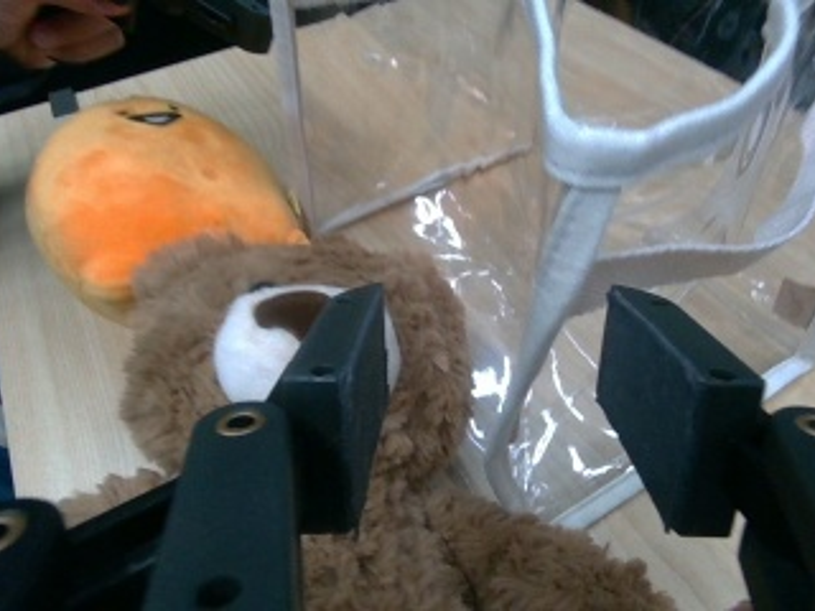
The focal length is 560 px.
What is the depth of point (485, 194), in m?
0.403
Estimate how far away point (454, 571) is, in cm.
18.8
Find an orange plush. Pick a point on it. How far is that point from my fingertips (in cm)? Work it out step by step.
Where the fingertips would meet: pixel (483, 337), depth ≈ 11.2 cm
Orange plush: pixel (148, 179), depth ≈ 26.6 cm
Ahead = object depth − fingertip depth = 26.6 − 11.2 = 15.4 cm
Right of the fingertips ≈ -14.9 cm
Down from the fingertips ≈ -6.7 cm
Straight-line distance = √(ahead² + right² + down²) = √(15.4² + (-14.9)² + (-6.7)²) = 22.5 cm
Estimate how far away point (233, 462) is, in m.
0.061
